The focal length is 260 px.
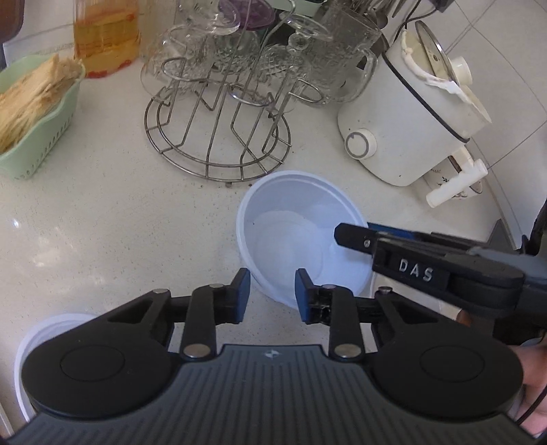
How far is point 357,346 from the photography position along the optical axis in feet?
0.200

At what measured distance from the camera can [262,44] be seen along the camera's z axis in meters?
0.215

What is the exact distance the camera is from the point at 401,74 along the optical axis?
23.6 cm

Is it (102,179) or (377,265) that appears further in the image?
(102,179)

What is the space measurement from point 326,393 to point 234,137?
26.2 cm

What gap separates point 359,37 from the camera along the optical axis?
255mm

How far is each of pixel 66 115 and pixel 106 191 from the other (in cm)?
9.1

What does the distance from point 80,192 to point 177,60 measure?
0.144 m

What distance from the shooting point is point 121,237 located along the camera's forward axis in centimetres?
18.0

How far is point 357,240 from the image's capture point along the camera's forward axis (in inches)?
7.36

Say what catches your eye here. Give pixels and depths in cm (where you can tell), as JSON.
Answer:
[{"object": "white plastic bowl", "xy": [291, 236], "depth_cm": 23.7}, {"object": "white round plate", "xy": [29, 346]}]

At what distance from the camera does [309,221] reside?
9.67 inches

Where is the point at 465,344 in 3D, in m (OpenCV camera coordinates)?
(0.055, 0.037, 0.051)

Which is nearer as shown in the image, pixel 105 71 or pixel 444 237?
pixel 444 237

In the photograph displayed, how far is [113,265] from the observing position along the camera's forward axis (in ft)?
0.552

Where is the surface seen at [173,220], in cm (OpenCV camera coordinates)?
(-8.4, 0.5, 20.5)

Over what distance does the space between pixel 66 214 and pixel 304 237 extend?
0.720 ft

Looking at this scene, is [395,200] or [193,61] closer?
[193,61]
